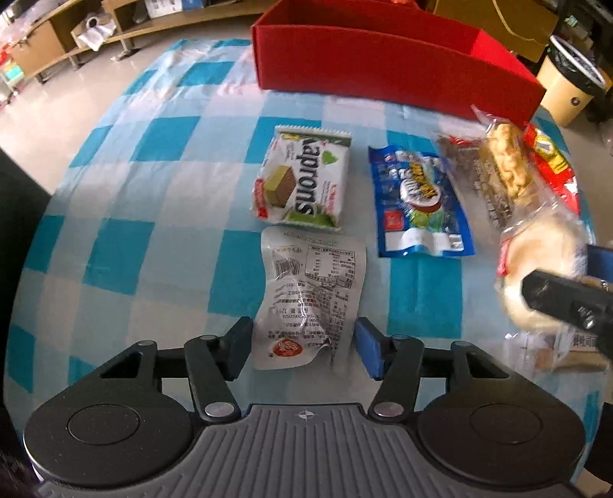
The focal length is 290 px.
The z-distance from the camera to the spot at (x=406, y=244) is 17.9 centimetres.
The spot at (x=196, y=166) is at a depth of 20.9 centimetres.
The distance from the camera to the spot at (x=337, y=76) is 22.1 centimetres.
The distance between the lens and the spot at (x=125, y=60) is 76.3 centimetres.
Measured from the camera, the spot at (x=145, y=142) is 22.2 centimetres away.
